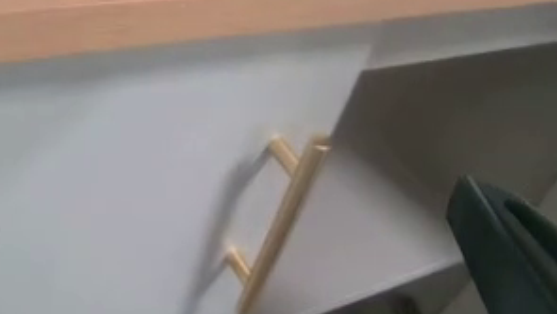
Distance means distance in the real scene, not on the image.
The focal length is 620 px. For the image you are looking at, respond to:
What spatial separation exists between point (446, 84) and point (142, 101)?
0.508 metres

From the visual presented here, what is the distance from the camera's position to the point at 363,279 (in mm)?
589

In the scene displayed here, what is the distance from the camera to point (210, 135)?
10.87 inches

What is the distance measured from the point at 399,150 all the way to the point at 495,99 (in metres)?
0.132

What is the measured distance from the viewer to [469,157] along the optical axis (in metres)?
0.663

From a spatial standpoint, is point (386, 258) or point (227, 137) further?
point (386, 258)

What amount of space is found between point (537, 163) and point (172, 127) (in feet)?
1.466

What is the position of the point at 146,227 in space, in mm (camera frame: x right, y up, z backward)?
(-65, -35, -296)

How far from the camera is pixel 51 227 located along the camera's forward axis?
26.0cm

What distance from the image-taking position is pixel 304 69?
0.924ft

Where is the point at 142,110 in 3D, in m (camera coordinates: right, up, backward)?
(-0.054, 0.018, -0.241)

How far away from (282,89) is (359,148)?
47.6cm

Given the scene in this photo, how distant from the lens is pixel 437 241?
66.7cm

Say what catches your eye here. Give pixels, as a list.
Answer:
- gold handle (286, 227)

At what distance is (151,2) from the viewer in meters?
0.186

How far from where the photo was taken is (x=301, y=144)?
1.061ft

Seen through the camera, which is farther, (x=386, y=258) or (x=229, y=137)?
(x=386, y=258)
